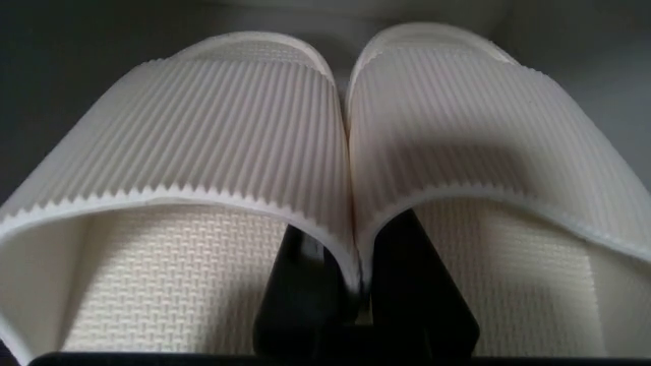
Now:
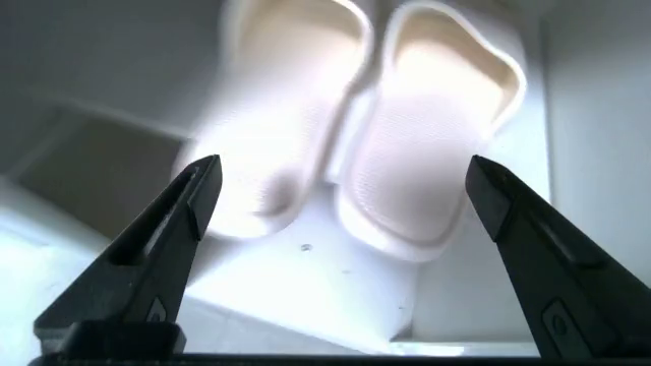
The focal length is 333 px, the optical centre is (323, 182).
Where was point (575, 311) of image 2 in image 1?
on the gripper
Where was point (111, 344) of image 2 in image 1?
on the gripper
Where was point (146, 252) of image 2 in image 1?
on the gripper
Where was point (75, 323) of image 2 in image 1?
on the gripper
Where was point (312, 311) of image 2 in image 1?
out of view
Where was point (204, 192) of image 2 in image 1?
on the gripper
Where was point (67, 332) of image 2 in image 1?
on the gripper
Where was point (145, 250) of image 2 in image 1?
on the gripper
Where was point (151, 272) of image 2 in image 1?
on the gripper
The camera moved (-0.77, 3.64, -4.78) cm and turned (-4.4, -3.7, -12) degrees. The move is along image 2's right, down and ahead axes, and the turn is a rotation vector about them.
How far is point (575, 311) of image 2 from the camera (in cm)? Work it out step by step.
In image 1: it moves with the camera, so can't triangulate
Depth ≈ 7.4 cm
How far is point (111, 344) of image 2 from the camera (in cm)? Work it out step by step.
In image 1: it moves with the camera, so can't triangulate
Depth ≈ 5.9 cm
